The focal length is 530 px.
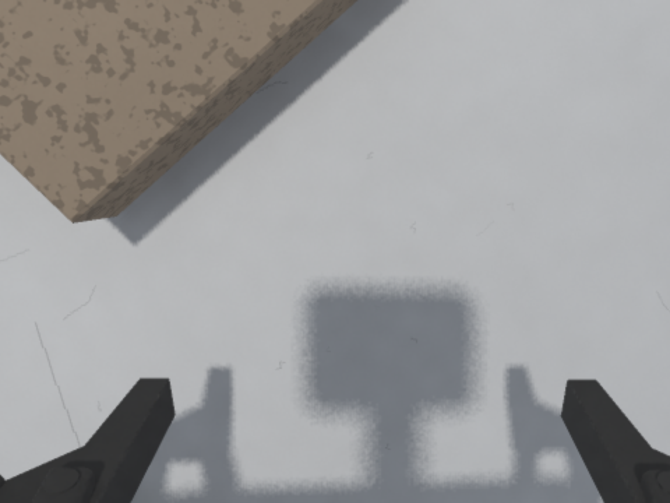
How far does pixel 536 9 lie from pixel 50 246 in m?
0.16

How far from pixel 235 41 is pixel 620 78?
4.91 inches

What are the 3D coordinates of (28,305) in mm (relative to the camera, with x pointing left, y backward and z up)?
(85, -154, -15)

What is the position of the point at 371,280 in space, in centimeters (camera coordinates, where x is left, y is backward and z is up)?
(-1.2, -16.5, -0.9)

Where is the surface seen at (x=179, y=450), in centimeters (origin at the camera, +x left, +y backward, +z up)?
(4.7, -16.4, -6.0)

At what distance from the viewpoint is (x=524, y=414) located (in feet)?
0.58

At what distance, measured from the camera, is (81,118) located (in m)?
0.12

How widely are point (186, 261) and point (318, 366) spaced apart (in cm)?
5.1

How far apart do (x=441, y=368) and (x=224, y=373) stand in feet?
0.23

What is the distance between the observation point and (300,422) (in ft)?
0.55

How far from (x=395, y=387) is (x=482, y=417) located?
0.03m

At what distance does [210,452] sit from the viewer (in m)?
0.17

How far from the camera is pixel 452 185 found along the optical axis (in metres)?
0.17

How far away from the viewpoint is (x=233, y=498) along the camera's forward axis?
16.7 cm

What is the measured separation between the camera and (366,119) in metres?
0.16

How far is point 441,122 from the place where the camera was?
16.2 cm

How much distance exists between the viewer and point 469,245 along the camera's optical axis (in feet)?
0.55
